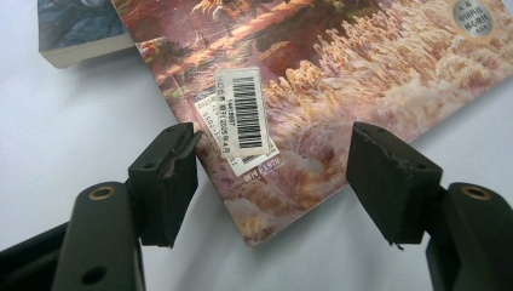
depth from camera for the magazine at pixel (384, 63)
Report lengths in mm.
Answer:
122 millimetres or so.
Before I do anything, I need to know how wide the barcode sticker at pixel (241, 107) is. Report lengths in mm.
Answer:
Something like 19 millimetres.
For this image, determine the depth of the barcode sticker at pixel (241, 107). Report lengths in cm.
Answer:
Around 10.4 centimetres.
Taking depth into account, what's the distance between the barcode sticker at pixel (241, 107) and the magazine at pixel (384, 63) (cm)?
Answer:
I'd say 7.2 centimetres.
